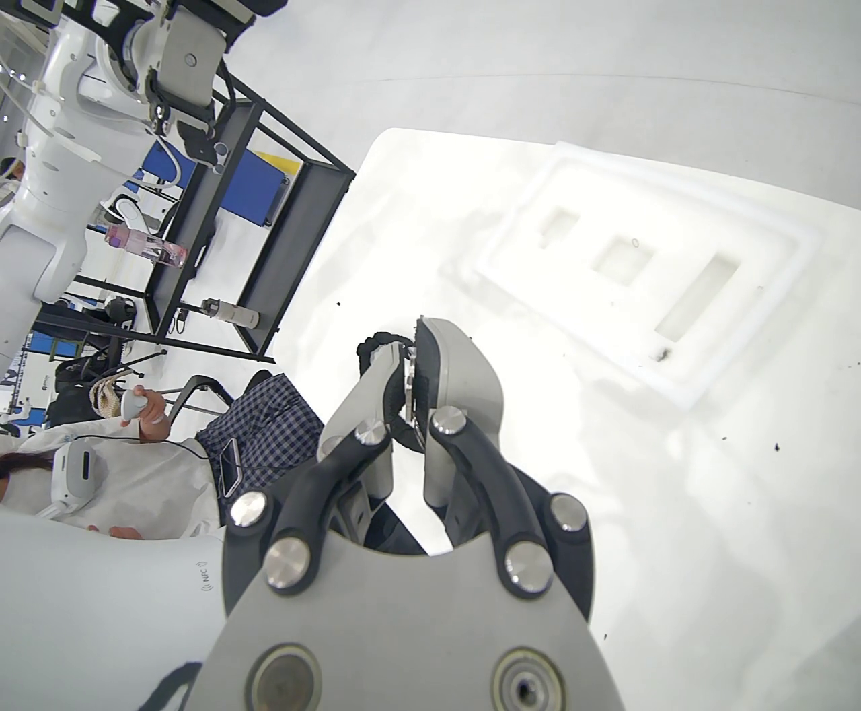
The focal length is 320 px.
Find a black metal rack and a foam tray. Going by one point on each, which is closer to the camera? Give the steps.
Black metal rack: pixel (292, 235), depth ≈ 125.8 cm
Foam tray: pixel (672, 270), depth ≈ 33.1 cm
Comparison: 33.1 < 125.8
Closer to the camera: foam tray
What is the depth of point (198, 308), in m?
1.31
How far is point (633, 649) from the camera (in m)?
0.30
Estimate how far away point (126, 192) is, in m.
2.39
